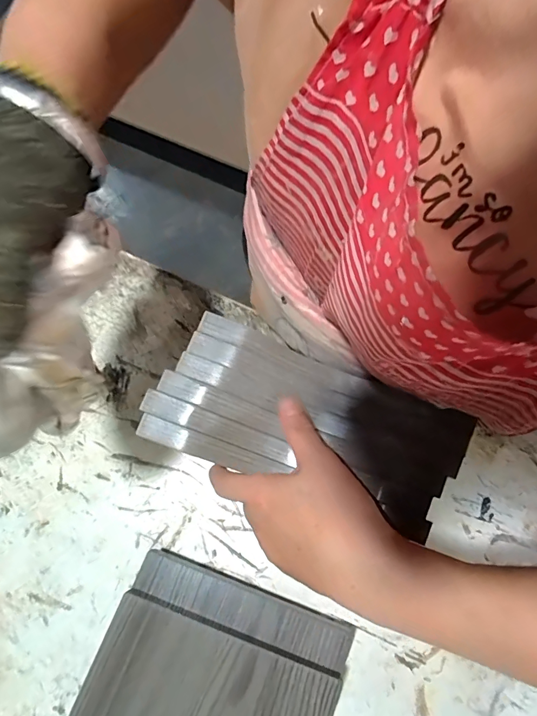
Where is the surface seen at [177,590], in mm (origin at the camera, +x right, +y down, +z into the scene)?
(-78, 205, 318)

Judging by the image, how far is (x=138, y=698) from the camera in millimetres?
278

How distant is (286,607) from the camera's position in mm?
306

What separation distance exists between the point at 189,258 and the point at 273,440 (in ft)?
4.715

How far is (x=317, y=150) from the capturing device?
200 mm

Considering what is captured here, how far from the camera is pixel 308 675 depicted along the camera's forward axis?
27.5 cm

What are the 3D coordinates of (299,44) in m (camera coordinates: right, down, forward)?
(0.015, -0.123, 0.185)

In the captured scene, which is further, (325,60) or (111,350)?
(111,350)

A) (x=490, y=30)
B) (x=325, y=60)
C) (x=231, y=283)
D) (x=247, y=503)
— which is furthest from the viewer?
(x=231, y=283)

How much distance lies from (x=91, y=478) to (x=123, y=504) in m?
0.041

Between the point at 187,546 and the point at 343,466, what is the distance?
21.8cm

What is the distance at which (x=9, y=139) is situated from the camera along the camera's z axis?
20.7 cm

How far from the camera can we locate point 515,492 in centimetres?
35.6

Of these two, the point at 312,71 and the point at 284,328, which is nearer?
the point at 312,71

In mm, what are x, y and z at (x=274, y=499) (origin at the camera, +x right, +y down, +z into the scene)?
(4, 86, 218)

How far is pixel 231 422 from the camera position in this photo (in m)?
0.260

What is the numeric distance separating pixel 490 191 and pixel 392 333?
64mm

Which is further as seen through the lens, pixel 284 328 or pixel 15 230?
pixel 284 328

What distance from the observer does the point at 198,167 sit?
4.988 feet

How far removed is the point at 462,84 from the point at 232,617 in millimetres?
370

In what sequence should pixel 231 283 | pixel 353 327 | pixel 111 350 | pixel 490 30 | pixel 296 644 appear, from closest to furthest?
pixel 490 30, pixel 353 327, pixel 296 644, pixel 111 350, pixel 231 283

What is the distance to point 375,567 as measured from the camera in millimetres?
166

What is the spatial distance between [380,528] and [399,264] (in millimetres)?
127
